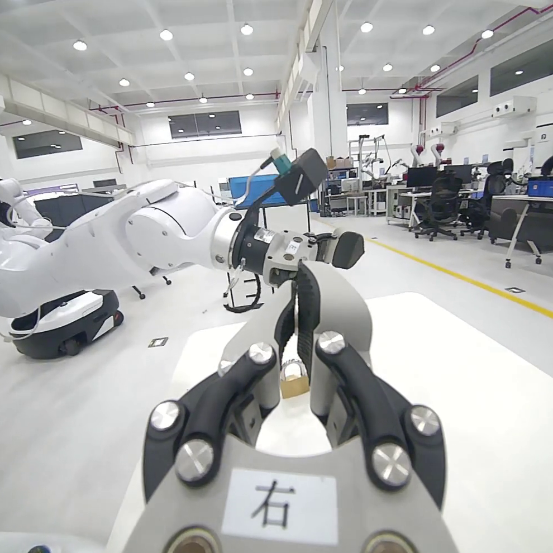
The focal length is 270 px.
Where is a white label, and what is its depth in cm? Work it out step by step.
Pixel: (268, 505)
Edge pixels: (226, 501), (337, 511)
Span in the image = sqrt((337 - 226)^2 + (511 - 501)^2) = 111 px
Real span ≈ 2.2 cm
Distance from the camera = focal length * real span / span in the image = 270 * 2.2 / 111 = 5.4 cm
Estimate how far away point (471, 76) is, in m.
5.995
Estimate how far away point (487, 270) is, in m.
2.770
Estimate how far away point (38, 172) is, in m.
5.922
